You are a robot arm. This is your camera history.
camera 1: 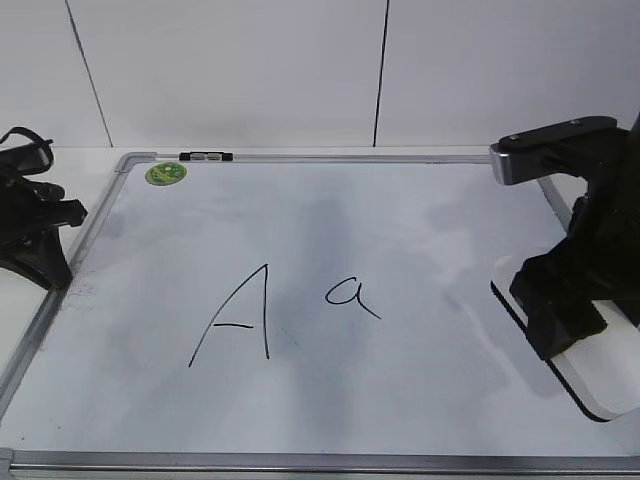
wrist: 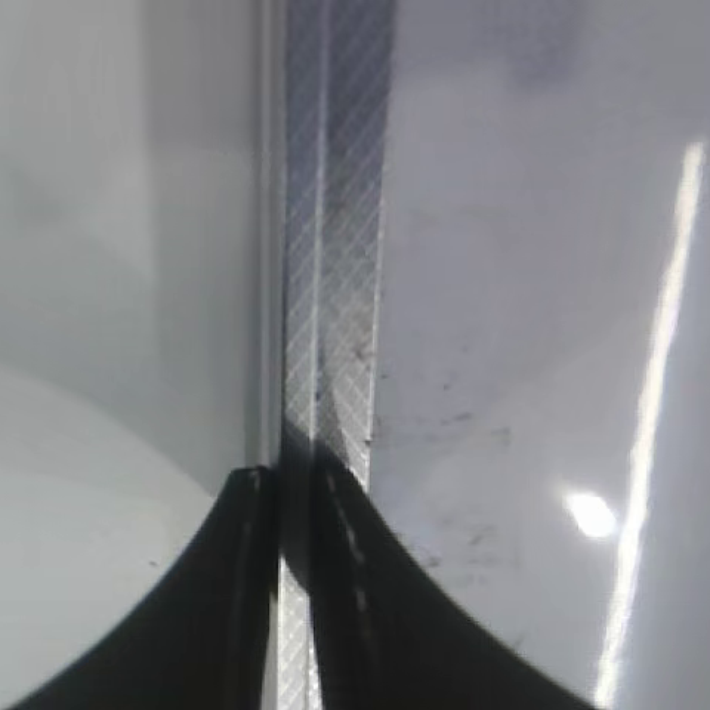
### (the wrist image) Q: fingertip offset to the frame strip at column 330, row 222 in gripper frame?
right 0.01 meters, up 0.05 meters, forward 0.00 meters

